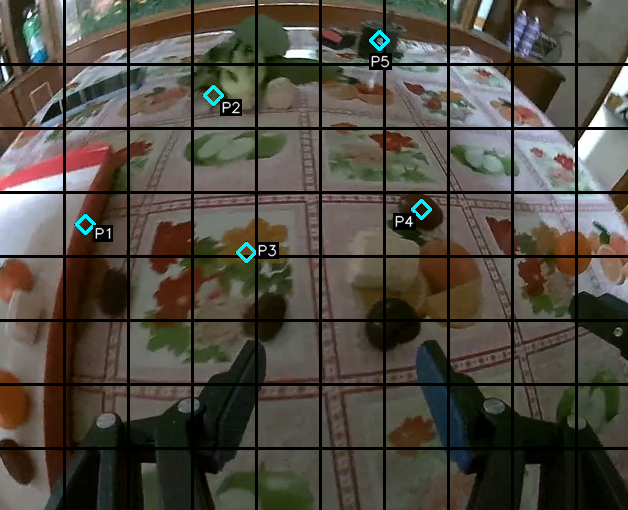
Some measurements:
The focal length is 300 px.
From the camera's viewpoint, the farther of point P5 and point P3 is point P5.
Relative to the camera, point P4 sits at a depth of 18.8 cm.
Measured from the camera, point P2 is 26.7 cm away.
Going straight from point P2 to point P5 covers 26.4 cm.
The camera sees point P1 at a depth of 15.3 cm.
